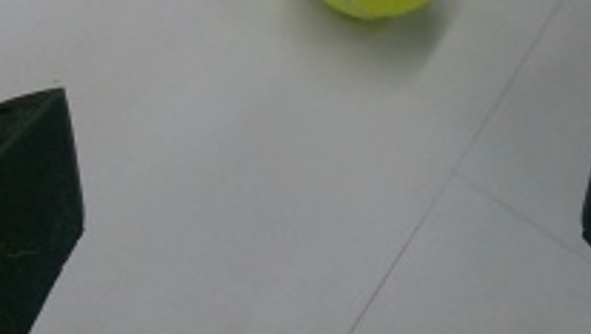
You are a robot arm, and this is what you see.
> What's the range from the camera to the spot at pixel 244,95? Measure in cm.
Its depth is about 23.9 cm.
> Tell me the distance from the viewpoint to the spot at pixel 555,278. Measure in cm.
Maybe 22.0 cm.
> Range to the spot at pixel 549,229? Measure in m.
0.229 m, roughly.
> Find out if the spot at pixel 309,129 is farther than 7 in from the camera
yep
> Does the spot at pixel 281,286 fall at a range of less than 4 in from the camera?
nope
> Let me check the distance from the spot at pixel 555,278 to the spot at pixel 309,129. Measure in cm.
I'd say 10.3 cm.
